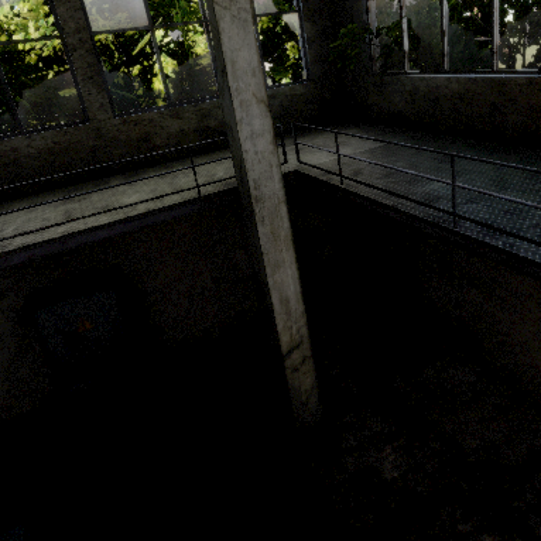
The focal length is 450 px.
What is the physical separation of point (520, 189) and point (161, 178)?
5.10 metres

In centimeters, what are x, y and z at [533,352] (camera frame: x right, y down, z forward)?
(404, 122, 676)

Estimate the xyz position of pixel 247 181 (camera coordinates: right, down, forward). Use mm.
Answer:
(-260, -1141, 5570)

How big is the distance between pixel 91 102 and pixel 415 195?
5437 mm

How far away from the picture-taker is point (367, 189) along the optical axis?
5.04m

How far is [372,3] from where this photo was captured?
24.1ft

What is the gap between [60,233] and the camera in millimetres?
5511

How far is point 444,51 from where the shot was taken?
6.15 metres

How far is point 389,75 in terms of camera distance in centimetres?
744

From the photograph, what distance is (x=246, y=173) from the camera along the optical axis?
5510mm

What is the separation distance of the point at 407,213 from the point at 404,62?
4094mm

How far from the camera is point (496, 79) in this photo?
5454 millimetres

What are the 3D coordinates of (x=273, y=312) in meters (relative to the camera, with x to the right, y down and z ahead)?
(0.08, 0.53, 6.48)

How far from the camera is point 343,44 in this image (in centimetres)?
731

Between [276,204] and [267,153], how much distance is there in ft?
2.23

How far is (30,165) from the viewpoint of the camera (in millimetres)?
7265
